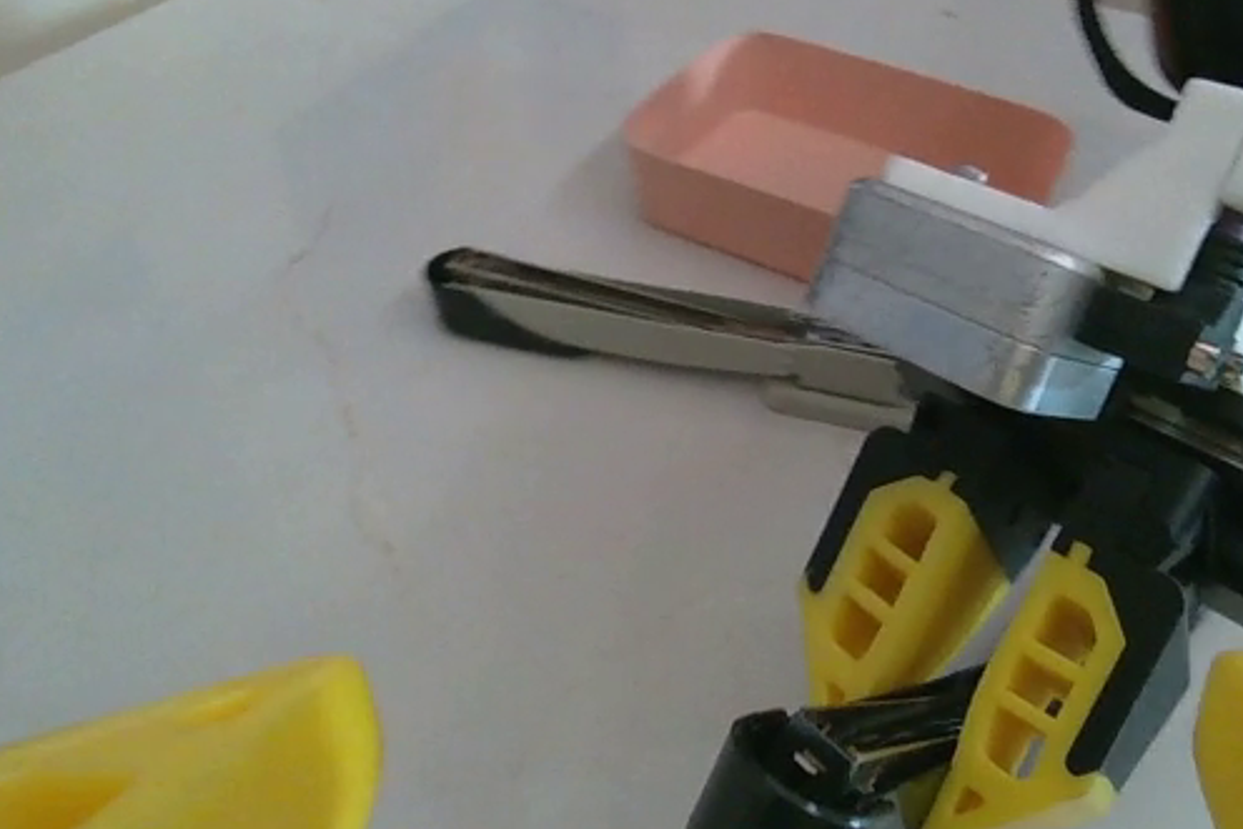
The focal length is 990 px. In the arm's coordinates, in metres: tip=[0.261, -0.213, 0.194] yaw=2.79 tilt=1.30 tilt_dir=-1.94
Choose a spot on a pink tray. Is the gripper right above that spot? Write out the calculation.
Pink tray: pixel (843, 154)
Where the gripper would land: below the image
Gap right in the image: about 0.041 m
Gap up in the image: about 0.388 m
Image right, in the arm's axes = (cos(yaw), sin(yaw)) = (cos(2.79), sin(2.79)) = (-0.939, 0.344)
Image up, in the arm's axes = (-sin(yaw), cos(yaw)) = (-0.344, -0.939)
Move = gap right * image right + gap up * image up = 0.041 * (-0.939, 0.344) + 0.388 * (-0.344, -0.939) = (-0.172, -0.350) m
New position = tip + move = (0.261, -0.213) + (-0.172, -0.350) = (0.089, -0.563) m
Distance to move = sqrt((-0.172)^2 + (-0.350)^2) = 0.390 m
Lined up (within 0.02 m)? 0.390 >= 0.02, so no
